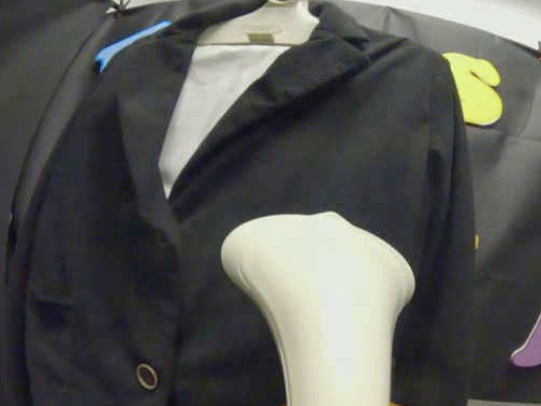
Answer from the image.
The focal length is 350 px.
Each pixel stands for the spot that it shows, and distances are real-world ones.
est. distance the spot at <465, 389> to the spot at <231, 220>: 236mm.
true distance the spot at <217, 93> to the spot at <494, 386>: 880mm.
further back: the spot at <272, 127> or the spot at <494, 386>: The spot at <494, 386>.
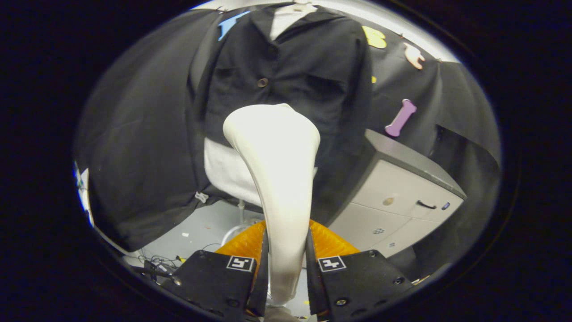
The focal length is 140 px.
est. distance the spot at <329, 93> to the dark jacket located at <291, 67>: 110mm.
true distance the spot at <280, 62> to the spot at <208, 211>: 1464mm.
further back: the spot at <400, 103> or the dark jacket located at <291, 67>: The spot at <400, 103>.
